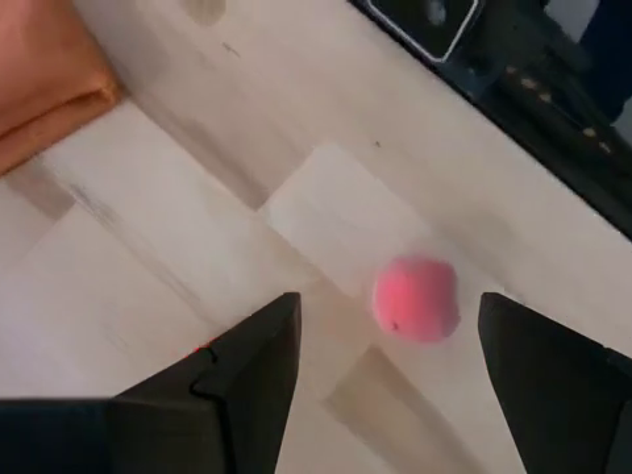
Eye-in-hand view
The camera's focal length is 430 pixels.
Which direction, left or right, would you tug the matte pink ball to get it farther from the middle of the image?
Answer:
right
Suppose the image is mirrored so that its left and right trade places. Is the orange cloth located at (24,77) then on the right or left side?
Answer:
right
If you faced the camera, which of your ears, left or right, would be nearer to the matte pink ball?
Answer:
left
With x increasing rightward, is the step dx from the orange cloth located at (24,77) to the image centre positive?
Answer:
yes
